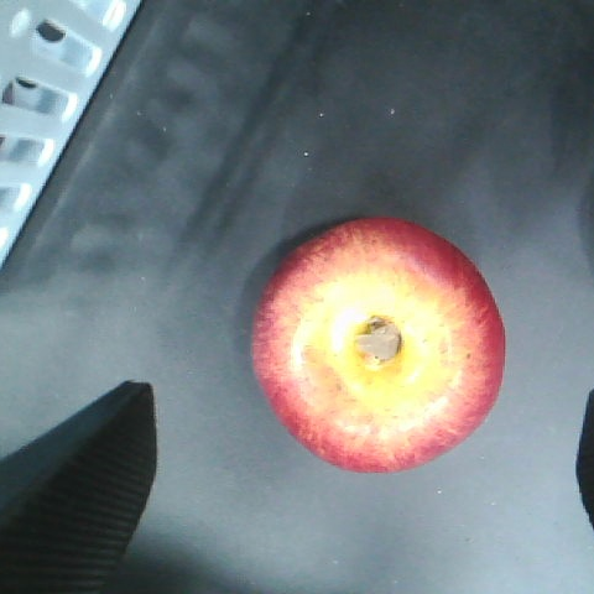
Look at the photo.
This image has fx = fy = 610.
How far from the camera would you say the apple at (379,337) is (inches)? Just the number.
7
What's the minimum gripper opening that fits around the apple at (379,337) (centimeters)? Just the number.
7
